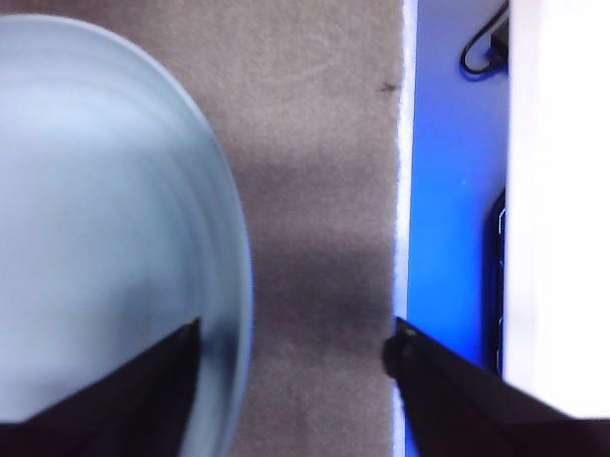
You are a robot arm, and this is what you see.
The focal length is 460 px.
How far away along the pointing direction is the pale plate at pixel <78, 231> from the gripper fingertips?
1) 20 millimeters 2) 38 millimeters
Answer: 2
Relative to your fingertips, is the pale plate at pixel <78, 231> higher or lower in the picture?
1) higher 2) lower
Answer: 1
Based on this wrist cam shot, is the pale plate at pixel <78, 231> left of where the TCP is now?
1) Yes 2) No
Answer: 1
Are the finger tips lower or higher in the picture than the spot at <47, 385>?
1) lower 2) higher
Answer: 2
